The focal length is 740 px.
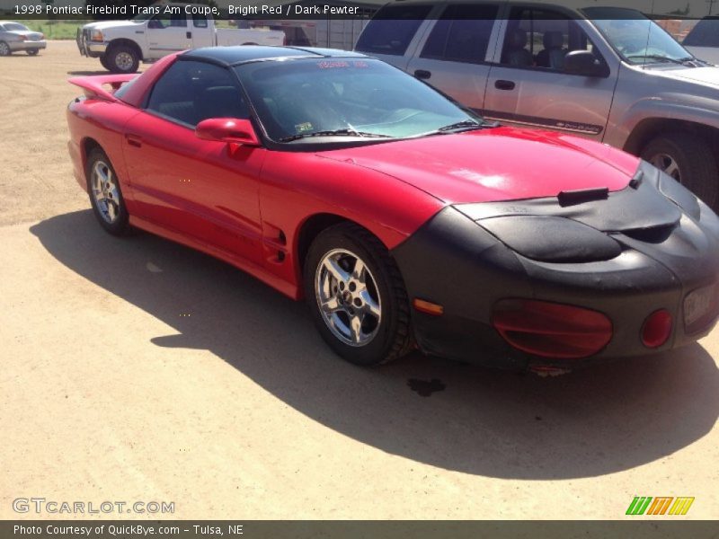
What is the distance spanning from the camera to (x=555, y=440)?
3.03 meters

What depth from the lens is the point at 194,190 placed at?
4414 millimetres

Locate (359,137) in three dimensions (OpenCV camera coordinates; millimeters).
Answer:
(-2, -699, 3955)

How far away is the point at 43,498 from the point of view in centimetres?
270

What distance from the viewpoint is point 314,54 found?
478 centimetres

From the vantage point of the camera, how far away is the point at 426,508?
8.56ft

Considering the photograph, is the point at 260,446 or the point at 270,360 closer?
the point at 260,446

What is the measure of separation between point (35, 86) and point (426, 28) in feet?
35.2

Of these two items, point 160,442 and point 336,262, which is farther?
point 336,262

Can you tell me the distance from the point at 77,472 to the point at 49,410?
0.53m

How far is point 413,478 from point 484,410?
0.62 m

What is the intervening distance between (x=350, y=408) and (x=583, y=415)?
3.32ft

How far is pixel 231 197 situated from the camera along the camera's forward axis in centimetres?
412

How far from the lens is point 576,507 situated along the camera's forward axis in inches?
103

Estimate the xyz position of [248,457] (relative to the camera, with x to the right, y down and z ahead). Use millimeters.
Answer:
(-435, 738, 2922)

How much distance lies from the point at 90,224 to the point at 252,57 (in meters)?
2.29

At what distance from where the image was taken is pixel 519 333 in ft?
9.84

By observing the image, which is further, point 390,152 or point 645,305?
point 390,152

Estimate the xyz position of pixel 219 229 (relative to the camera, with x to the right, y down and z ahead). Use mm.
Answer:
(-806, -231, 4297)

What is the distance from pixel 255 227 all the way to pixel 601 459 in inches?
82.8

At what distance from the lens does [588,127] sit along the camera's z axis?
6.24 m
